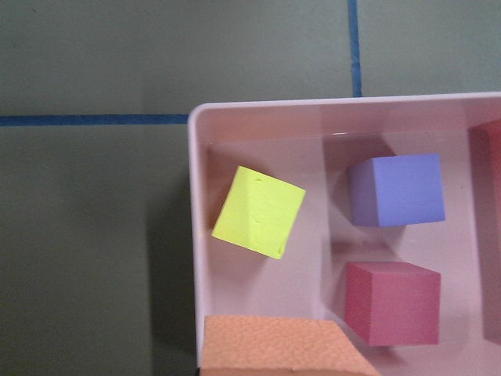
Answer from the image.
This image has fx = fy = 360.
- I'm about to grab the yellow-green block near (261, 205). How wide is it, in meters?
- 0.059 meters
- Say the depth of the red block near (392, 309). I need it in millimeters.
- 309 millimeters
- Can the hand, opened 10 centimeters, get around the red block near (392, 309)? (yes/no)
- yes
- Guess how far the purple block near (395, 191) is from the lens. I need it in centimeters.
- 31.5 centimeters
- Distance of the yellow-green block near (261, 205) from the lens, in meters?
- 0.303 meters
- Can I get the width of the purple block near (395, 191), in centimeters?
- 8.1 centimeters
